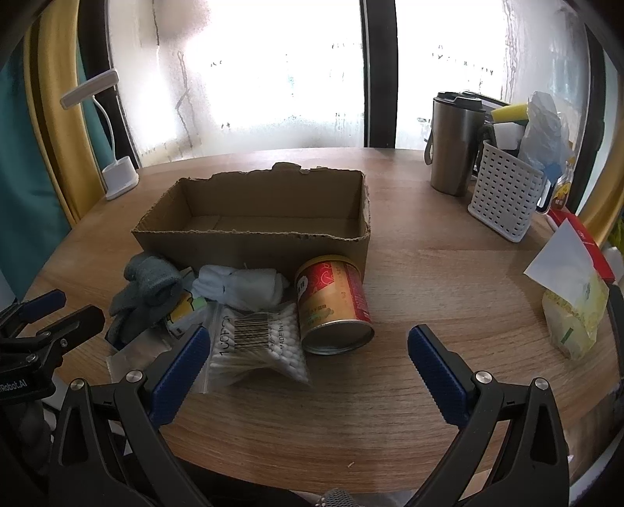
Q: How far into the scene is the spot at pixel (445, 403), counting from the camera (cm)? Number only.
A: 6.4
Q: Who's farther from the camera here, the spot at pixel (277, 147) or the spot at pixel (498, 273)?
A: spot at pixel (277, 147)
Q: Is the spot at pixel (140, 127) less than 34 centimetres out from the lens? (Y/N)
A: N
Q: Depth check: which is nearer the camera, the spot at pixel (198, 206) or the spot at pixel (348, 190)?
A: spot at pixel (348, 190)
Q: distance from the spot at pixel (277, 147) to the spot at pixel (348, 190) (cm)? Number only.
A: 41.2
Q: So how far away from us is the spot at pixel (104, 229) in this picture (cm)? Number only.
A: 36.5
